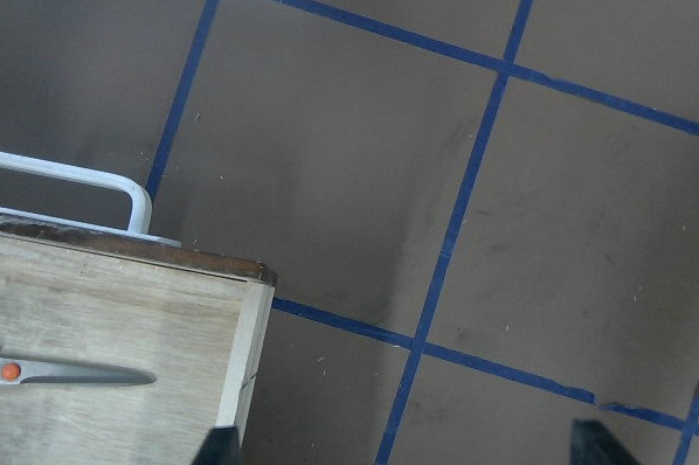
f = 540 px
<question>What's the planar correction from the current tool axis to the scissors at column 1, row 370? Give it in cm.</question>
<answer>22.5 cm to the left and 3.7 cm down</answer>
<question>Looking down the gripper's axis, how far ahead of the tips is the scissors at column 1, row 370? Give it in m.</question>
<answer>about 0.152 m</answer>
